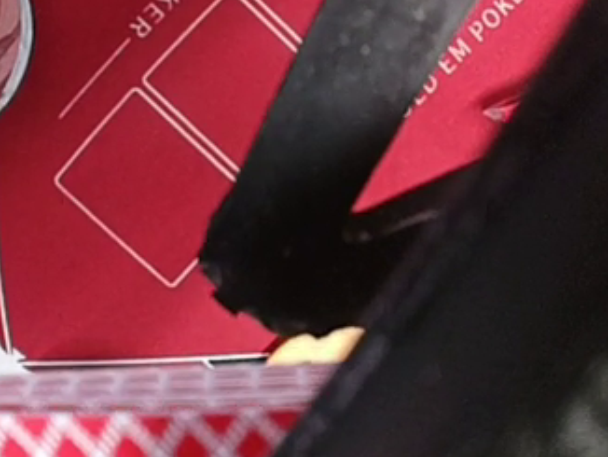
Q1. Now determine: the spot at pixel (424, 4) or the spot at pixel (390, 165), which is farther from the camera?
A: the spot at pixel (424, 4)
B: the spot at pixel (390, 165)
A1. B

Q2. the spot at pixel (21, 342) further than 9.8 centimetres from cam
A: Yes
B: No
A2. A

Q3. How far into the scene is the spot at pixel (101, 310), counting from the camera?
A: 17.6 centimetres
B: 4.8 centimetres
C: 33.5 centimetres
D: 9.2 centimetres
A3. A

Q4. Would you say the spot at pixel (19, 114) or the spot at pixel (291, 295) is farther from the camera?
A: the spot at pixel (291, 295)
B: the spot at pixel (19, 114)
A4. B

Q5. Guess how far the spot at pixel (56, 276) is from the lens.
A: 33.4 centimetres
B: 17.2 centimetres
A5. B

Q6. Estimate the real-world distance between the spot at pixel (424, 4) and the spot at pixel (19, 114).
A: 45.5 centimetres
B: 25.5 centimetres
C: 8.0 centimetres
D: 14.2 centimetres
A6. D

